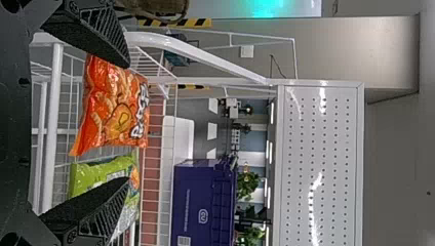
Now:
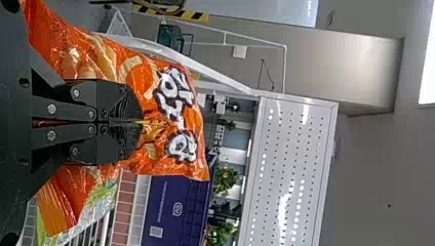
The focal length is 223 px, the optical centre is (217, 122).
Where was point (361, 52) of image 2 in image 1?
[374, 35]
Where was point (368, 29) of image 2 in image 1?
[378, 10]
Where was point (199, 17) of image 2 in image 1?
[202, 23]
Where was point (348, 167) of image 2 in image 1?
[375, 157]
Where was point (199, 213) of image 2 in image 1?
[226, 219]
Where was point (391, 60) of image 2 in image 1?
[408, 39]
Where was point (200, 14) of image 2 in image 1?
[203, 20]
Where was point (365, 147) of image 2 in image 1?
[392, 133]
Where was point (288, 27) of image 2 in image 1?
[294, 20]
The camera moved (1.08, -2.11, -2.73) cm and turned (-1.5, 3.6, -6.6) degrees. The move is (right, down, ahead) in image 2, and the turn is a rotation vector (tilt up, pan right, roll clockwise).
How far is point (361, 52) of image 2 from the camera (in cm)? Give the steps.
In image 1: (374, 35)
Lens distortion: small
Corrected for the turn = (374, 35) rotated by (1.5, -3.6, 6.6) degrees = (364, 49)
Parallax in x = 364 - 361 = 3 px, too small to triangulate
Depth by eye ~ 212.1 cm
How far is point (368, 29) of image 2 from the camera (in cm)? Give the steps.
In image 1: (378, 10)
Lens distortion: small
Corrected for the turn = (378, 10) rotated by (1.5, -3.6, 6.6) degrees = (371, 26)
Parallax in x = 371 - 368 = 3 px, too small to triangulate
Depth by eye ~ 277.0 cm
